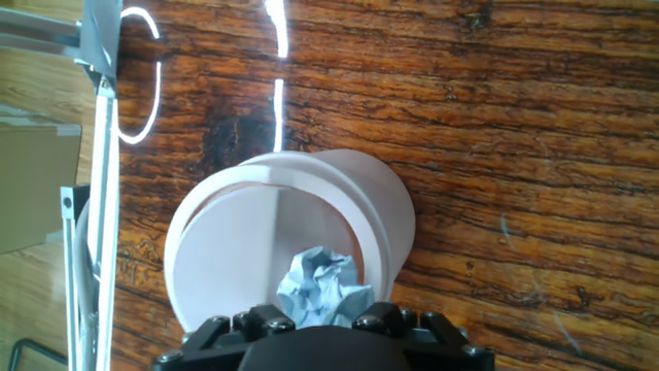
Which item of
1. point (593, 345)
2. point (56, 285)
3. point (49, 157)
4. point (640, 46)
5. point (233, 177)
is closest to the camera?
point (233, 177)

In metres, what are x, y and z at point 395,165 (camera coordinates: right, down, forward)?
(0.055, -0.013, 0.401)

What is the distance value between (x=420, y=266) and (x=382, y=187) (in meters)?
0.10

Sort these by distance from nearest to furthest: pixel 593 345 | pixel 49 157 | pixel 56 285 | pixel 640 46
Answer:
pixel 640 46 < pixel 593 345 < pixel 49 157 < pixel 56 285

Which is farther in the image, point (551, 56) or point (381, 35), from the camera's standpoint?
point (381, 35)

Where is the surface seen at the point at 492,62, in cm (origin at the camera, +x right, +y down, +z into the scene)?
(12.6, -9.3, 36.7)

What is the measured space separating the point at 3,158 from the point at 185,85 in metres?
1.21

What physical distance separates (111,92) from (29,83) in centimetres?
139.7

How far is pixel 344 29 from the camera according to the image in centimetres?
40.1

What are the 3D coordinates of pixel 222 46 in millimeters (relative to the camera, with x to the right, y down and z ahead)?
(-103, -126, 438)

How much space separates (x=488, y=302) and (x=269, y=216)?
0.22 metres

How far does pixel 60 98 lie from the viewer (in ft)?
5.09

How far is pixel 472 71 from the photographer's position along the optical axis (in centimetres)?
37.3

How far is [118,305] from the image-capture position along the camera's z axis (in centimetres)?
52.2

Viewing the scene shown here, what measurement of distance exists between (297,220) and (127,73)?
0.31m

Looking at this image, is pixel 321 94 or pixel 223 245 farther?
pixel 321 94

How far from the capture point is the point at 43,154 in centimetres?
146.4

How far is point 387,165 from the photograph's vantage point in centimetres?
40.3

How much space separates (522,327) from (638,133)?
17.4cm

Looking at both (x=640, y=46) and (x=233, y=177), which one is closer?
(x=233, y=177)

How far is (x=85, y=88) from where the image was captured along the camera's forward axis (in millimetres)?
1510

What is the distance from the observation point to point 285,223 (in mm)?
264

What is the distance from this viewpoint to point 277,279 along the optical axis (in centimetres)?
26.9
